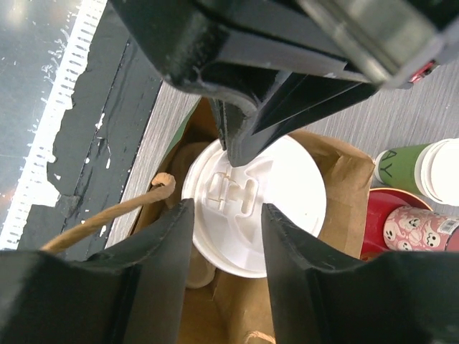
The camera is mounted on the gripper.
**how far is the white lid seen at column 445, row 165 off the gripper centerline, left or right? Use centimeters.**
I'd say 27.9 cm right.

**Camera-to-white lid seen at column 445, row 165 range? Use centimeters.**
Close to 35.7 cm.

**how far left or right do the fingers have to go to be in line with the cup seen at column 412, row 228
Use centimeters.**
28.0 cm right.

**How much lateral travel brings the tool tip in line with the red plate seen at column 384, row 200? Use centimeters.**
Maybe 26.8 cm right.

